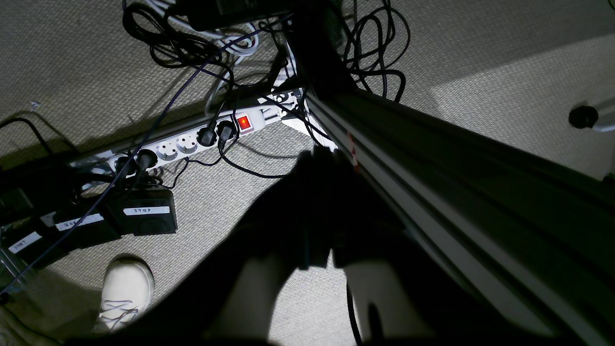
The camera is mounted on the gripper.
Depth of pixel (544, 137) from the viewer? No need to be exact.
1.00 m
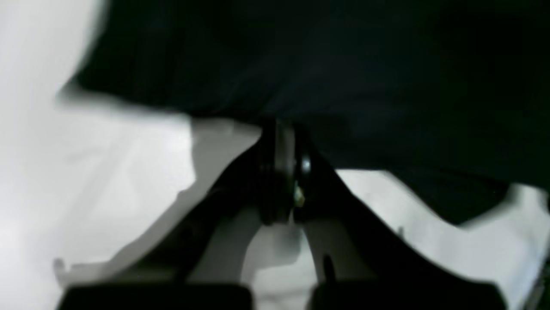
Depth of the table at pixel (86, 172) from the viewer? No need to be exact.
0.09 m
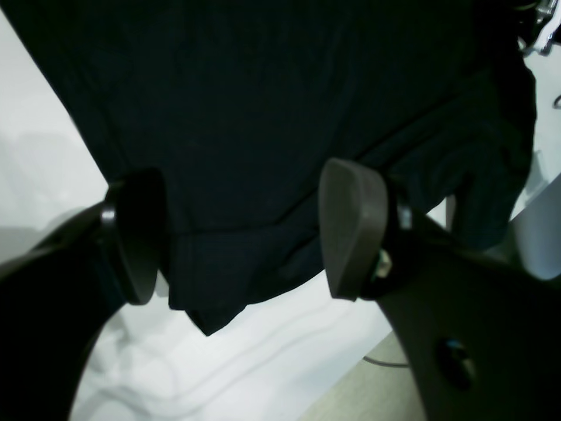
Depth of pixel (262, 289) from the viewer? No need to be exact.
0.32 m
